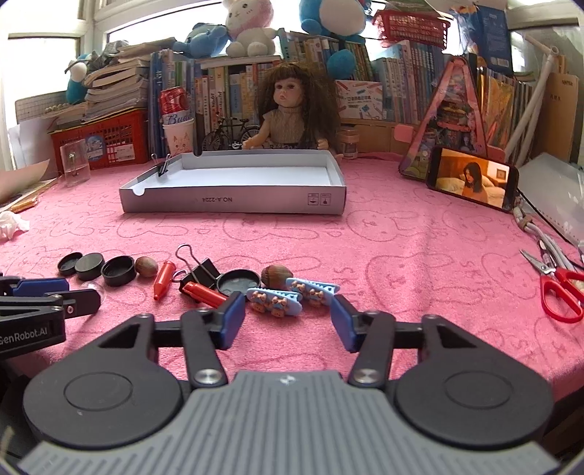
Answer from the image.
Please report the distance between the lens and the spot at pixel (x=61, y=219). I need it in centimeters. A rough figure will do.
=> It's 33 centimeters away.
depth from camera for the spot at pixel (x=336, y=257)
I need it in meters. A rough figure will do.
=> The camera is 0.25 meters from the spot at pixel (x=336, y=257).
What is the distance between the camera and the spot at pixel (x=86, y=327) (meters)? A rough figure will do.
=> It's roughly 0.16 meters from the lens.
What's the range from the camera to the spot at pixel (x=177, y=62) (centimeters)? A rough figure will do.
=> Roughly 57 centimeters.
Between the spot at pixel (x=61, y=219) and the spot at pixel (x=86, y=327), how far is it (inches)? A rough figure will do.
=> 12 inches
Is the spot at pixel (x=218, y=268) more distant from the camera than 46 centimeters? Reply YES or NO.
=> NO
